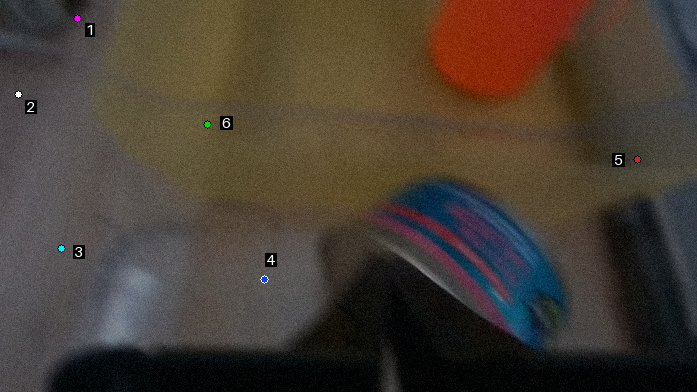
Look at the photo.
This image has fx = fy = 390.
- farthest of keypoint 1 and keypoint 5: keypoint 1
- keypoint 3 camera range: 182 mm
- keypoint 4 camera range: 186 mm
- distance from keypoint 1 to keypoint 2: 62 mm
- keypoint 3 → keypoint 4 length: 97 mm
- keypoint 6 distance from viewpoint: 218 mm
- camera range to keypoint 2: 215 mm
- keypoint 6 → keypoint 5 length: 227 mm
